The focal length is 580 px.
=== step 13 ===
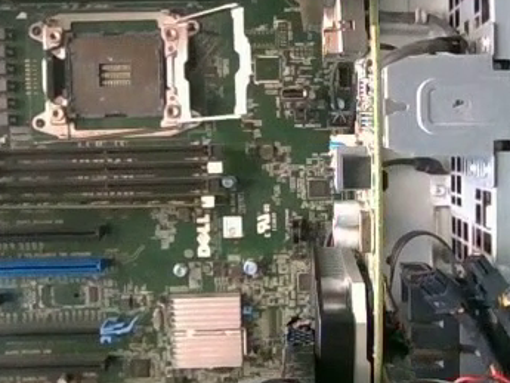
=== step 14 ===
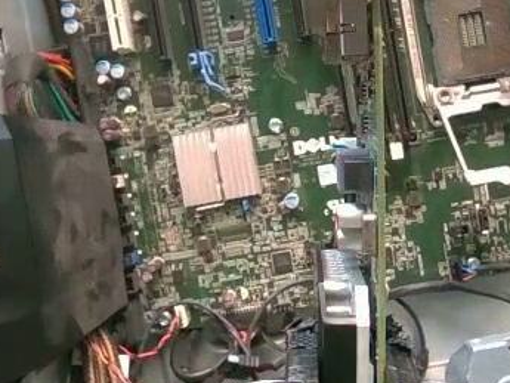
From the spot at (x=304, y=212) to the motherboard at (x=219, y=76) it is 9cm.
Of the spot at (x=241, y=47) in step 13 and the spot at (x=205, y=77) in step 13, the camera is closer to the spot at (x=241, y=47) in step 13.
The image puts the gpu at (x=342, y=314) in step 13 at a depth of 13cm.
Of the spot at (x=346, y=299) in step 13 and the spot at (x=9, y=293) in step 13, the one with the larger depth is the spot at (x=9, y=293) in step 13.
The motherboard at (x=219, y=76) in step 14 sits 34cm from the camera.
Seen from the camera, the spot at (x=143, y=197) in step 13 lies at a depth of 37cm.
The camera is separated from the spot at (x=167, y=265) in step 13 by 37cm.
